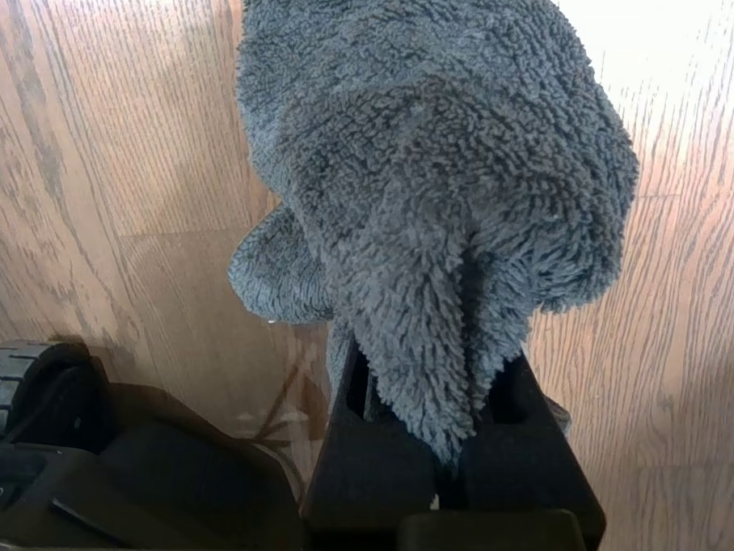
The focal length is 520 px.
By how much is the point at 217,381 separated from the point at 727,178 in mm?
527

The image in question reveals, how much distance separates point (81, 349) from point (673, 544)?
0.731 meters

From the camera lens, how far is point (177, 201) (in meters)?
0.471

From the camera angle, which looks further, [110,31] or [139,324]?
[139,324]

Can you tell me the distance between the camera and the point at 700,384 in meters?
0.554

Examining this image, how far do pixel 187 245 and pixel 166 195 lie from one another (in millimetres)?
49

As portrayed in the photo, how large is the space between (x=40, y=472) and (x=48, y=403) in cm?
11.5

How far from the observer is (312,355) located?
0.529 m

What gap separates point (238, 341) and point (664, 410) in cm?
46.7

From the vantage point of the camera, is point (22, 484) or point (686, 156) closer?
point (22, 484)

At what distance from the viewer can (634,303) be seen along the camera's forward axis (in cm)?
51.1

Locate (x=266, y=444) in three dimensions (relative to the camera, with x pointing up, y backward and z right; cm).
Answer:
(-18.4, -57.2, -10.9)

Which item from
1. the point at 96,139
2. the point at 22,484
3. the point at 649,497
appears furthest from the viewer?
the point at 649,497

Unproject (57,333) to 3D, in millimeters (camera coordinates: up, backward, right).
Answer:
(-59, -533, -311)

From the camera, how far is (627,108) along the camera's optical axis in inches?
17.16

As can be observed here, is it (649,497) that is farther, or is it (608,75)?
(649,497)

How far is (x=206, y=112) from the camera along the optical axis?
0.439m

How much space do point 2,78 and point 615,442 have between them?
697 millimetres

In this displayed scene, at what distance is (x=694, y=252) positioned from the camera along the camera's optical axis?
490 millimetres

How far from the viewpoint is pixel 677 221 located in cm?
47.7

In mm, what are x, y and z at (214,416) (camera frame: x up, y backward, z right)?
(-150, -561, -162)

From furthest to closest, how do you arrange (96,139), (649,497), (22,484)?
(649,497), (96,139), (22,484)

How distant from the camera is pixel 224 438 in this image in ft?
1.873
